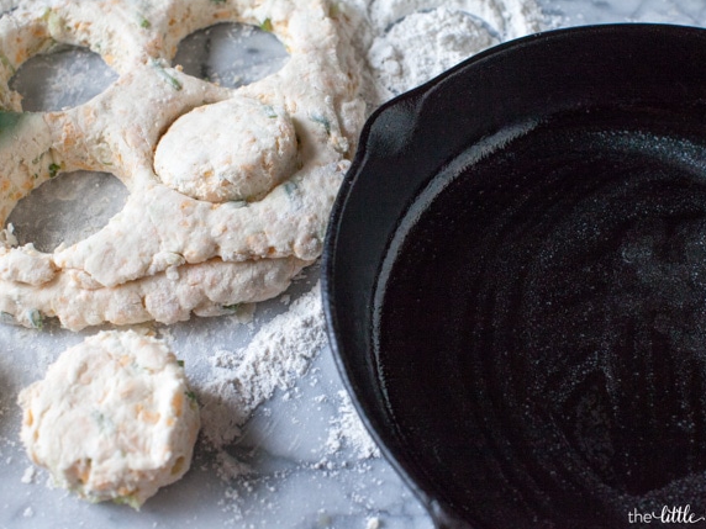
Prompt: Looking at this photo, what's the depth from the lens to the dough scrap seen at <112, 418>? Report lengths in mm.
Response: 450 mm

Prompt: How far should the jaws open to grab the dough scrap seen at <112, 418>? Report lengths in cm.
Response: 7 cm

